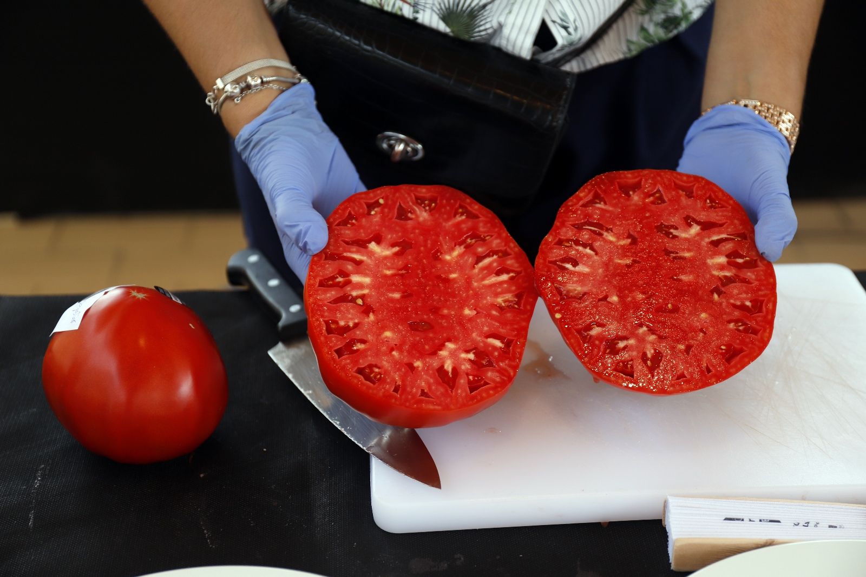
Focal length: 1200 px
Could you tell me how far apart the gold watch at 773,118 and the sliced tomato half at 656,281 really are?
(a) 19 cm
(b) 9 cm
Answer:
a
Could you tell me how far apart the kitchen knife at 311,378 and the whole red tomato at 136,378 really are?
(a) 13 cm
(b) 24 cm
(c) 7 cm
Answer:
a
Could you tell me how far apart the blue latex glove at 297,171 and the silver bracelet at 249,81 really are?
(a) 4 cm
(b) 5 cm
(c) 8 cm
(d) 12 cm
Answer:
c
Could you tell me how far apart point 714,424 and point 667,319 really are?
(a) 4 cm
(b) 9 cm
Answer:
b
